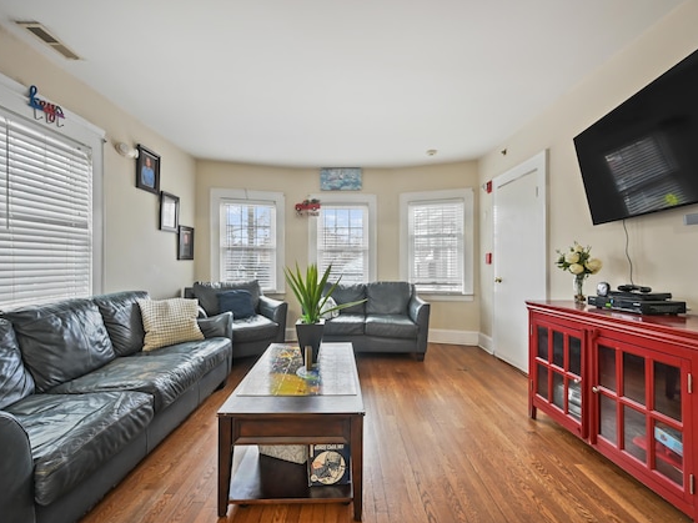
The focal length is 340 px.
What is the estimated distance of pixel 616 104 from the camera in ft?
7.65

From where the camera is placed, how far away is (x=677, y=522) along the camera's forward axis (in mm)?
1481

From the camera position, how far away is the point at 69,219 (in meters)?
2.47

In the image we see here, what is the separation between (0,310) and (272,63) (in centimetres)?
228

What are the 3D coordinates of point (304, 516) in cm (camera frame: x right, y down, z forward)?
(-20, 113, 149)

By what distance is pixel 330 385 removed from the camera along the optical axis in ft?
5.71

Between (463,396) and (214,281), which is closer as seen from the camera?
(463,396)

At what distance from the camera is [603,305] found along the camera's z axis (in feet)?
6.66

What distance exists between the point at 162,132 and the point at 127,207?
1001 millimetres

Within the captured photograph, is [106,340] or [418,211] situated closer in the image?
[106,340]

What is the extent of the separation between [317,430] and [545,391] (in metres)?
1.76

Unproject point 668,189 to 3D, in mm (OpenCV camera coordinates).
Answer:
(1715, -389, 1833)

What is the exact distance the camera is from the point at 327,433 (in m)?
1.45

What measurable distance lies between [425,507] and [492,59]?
269 cm

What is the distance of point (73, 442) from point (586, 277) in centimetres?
322

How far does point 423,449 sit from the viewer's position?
2.04m

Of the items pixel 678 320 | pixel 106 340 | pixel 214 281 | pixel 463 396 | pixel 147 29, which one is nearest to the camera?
pixel 678 320

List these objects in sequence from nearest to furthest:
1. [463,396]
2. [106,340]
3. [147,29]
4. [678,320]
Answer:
[678,320] < [147,29] < [106,340] < [463,396]

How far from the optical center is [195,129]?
3.46 meters

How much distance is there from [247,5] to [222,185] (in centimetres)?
303

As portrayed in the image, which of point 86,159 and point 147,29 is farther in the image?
point 86,159

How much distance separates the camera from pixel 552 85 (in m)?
2.68

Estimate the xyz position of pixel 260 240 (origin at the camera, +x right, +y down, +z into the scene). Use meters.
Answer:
(-1.25, -0.30, 4.69)
